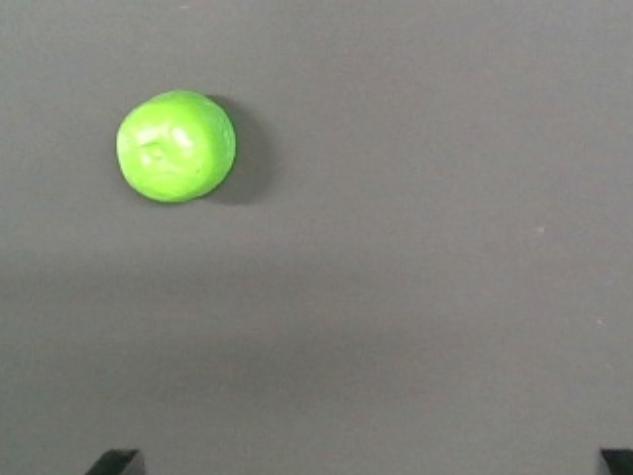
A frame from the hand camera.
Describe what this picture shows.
A shiny bright green apple, which may be artificial, sits on a plain grey surface, with dark gripper tips just visible at the bottom corners.
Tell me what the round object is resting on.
The green apple is resting on a plain grey surface.
40 cm — is the apple located at (x=179, y=147) closer than that to the camera? True or false?
false
